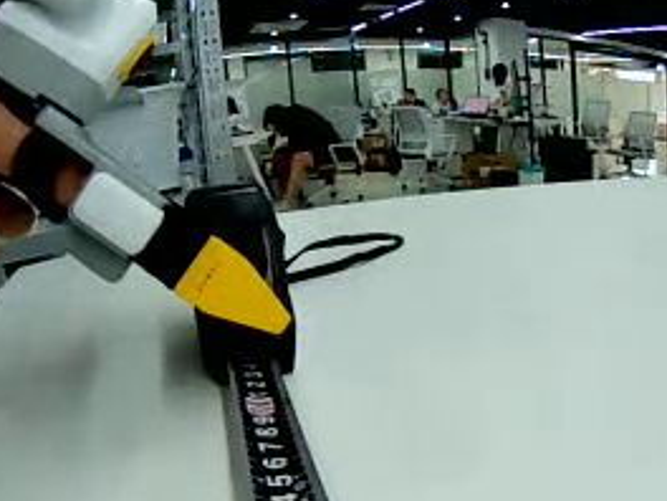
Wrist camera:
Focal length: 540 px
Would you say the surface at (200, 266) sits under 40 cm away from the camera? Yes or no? Yes
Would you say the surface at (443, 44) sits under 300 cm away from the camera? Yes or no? No
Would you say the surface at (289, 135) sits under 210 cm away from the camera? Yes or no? No
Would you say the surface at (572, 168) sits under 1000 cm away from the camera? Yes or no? Yes
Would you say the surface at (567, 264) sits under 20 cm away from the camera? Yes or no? No
